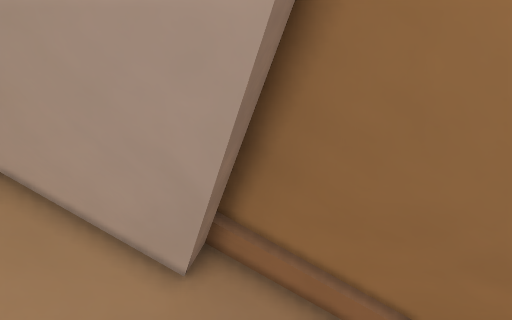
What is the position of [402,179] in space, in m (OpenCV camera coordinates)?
(0.159, 0.021, 0.491)

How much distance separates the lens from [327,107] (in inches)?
18.21

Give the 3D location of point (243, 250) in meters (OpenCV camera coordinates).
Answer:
(-0.021, 0.150, 0.749)

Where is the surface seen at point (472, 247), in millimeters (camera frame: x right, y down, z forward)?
(251, 101, 523)

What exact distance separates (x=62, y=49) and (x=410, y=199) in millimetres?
397

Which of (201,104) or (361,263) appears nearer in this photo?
(201,104)

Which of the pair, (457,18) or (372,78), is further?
(372,78)

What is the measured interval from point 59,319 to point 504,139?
25.16 inches

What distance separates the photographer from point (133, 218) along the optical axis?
26.20 inches

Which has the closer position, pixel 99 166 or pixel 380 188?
pixel 380 188

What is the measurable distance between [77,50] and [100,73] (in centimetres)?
2.8

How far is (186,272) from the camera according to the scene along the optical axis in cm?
75.4

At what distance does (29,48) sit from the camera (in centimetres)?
45.5

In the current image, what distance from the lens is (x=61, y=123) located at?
1.786 ft

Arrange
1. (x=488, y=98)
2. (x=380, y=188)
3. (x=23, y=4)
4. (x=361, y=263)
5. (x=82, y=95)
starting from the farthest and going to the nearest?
(x=361, y=263) → (x=380, y=188) → (x=82, y=95) → (x=23, y=4) → (x=488, y=98)

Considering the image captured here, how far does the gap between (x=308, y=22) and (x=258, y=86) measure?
0.073m

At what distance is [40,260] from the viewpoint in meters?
0.716

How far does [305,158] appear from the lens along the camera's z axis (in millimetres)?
537

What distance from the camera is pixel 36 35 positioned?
1.422 ft

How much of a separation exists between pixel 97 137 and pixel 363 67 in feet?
1.029

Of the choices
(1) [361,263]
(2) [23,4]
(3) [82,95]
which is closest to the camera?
(2) [23,4]

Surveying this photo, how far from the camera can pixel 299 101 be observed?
474 mm

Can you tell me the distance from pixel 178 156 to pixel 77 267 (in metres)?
0.361
